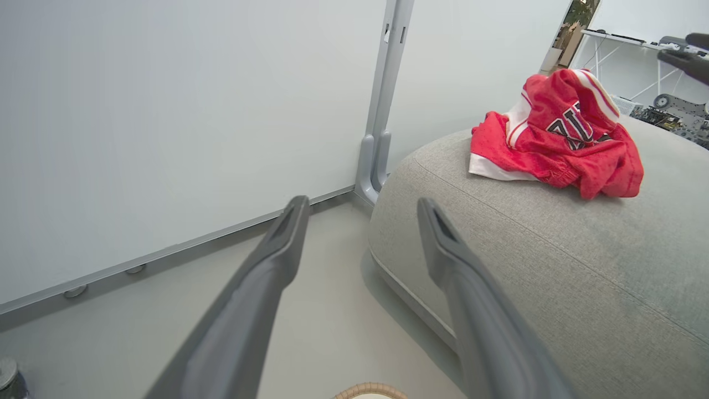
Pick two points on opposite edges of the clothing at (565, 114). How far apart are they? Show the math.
True span ≈ 14.9 cm
Opposite edges: (550, 185), (575, 70)
Apparent span = √((575 - 550)² + (185 - 70)²) = 118 px
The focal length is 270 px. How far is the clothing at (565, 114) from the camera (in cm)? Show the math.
Distance = focal length × true span / apparent span = 270 × 14.9 / 118 = 34.1 cm
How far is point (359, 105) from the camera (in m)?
0.666
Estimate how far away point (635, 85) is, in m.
2.601
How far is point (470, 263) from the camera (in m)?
0.076
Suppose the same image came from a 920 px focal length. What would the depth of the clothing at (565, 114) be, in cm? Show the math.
Distance = focal length × true span / apparent span = 920 × 14.9 / 118 = 116.2 cm
